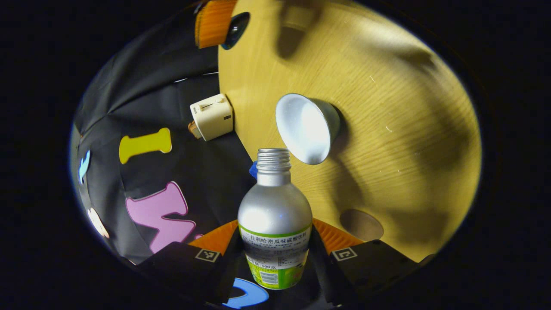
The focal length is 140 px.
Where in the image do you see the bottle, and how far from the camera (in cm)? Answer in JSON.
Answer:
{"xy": [275, 224], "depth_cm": 8.0}

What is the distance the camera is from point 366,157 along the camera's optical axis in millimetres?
112

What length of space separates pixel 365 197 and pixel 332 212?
0.317ft

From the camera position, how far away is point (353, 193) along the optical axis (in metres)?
0.148

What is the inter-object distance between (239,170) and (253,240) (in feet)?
1.477

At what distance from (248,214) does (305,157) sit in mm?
79

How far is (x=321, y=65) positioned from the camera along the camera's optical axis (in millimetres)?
96

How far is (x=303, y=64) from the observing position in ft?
0.371

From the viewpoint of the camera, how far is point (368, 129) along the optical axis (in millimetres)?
95

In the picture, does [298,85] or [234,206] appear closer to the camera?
[298,85]

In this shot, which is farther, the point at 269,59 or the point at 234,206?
the point at 234,206

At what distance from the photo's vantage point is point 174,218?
333 millimetres

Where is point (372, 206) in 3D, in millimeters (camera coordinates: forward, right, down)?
(126, 110, 65)

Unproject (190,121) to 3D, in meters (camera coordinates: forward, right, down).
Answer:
(0.533, -0.409, -0.190)

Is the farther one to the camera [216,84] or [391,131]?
[216,84]

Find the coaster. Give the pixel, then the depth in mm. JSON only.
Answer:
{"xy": [361, 224], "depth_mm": 151}

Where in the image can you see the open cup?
[308, 128]

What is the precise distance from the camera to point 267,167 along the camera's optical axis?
0.094m

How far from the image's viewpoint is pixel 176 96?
1.580 ft

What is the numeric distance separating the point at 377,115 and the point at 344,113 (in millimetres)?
34
